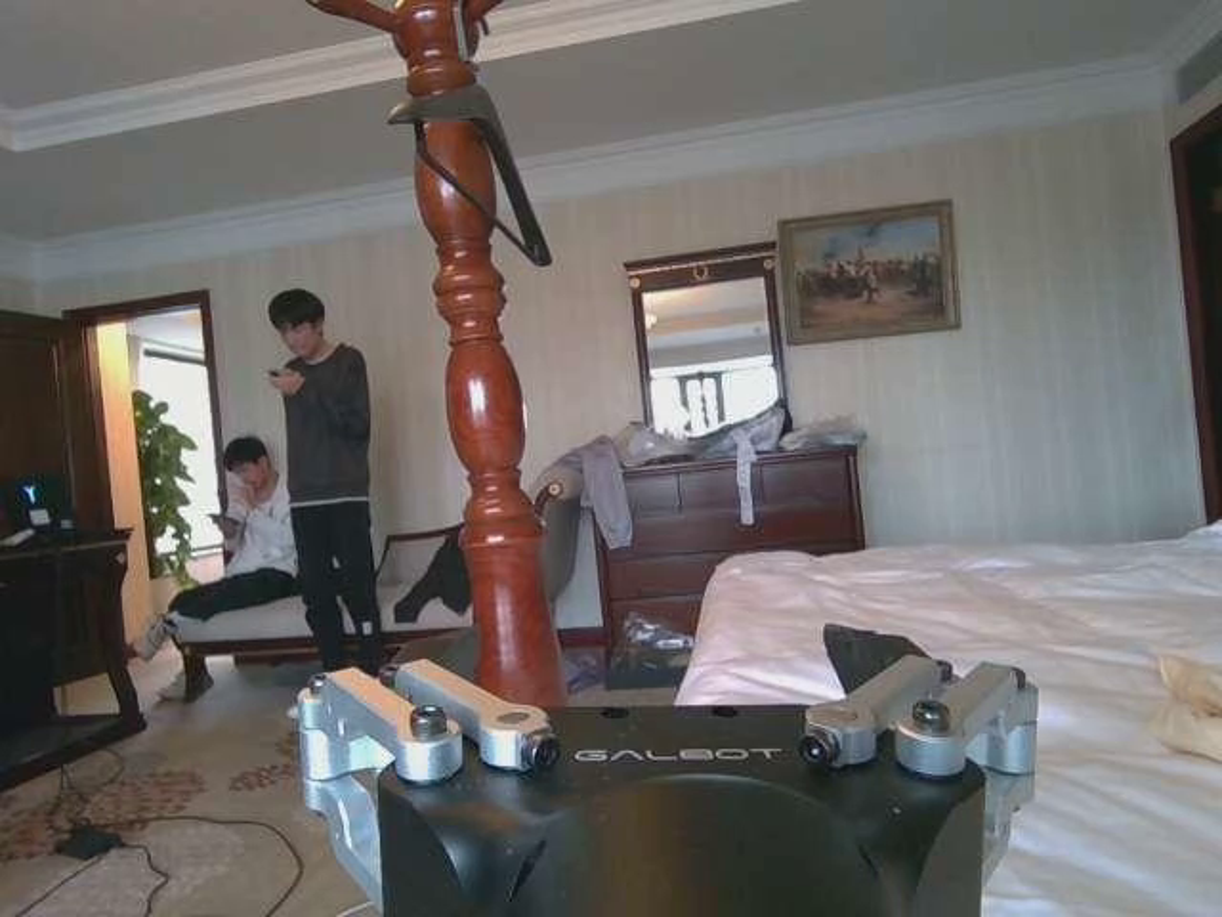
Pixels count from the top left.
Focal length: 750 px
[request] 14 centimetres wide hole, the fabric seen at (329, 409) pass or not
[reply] No.
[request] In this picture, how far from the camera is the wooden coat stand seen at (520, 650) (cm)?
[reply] Roughly 76 centimetres from the viewpoint.
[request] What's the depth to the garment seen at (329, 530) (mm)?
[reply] It's about 3025 millimetres away.
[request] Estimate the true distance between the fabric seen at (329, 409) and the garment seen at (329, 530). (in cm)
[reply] They're about 49 centimetres apart.
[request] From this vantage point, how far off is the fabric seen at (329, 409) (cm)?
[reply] Its depth is about 296 centimetres.
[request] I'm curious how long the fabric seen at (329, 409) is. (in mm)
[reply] 556 millimetres end to end.
